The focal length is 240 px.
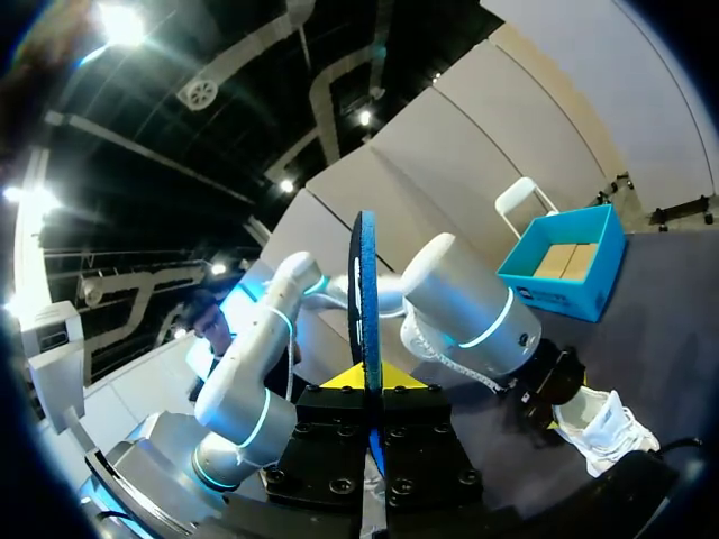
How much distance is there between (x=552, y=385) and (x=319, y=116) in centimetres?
569.4

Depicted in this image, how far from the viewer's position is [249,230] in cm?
571.6

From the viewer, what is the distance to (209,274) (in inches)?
211.12

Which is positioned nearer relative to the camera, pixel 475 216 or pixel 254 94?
pixel 475 216

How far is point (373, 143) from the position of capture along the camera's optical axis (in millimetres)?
1811

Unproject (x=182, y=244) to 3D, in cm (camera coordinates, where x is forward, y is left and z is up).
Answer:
(413.1, 448.1, 74.5)

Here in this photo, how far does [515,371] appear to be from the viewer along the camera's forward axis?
0.243 m

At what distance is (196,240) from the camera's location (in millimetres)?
4449

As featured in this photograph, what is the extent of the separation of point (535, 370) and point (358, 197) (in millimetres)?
1637

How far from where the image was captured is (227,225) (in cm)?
505.1

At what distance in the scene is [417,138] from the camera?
1.730 m

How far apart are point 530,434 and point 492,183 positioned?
1.919 meters

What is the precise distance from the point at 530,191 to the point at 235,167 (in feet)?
17.091

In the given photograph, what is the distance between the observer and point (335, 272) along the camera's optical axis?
1.785m

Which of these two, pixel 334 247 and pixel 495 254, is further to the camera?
pixel 495 254

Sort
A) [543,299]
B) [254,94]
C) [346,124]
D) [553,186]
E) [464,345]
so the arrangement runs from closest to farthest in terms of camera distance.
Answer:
[464,345]
[543,299]
[553,186]
[254,94]
[346,124]

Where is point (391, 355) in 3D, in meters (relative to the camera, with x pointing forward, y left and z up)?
(1.826, -0.132, -0.636)

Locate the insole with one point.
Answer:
(365, 293)
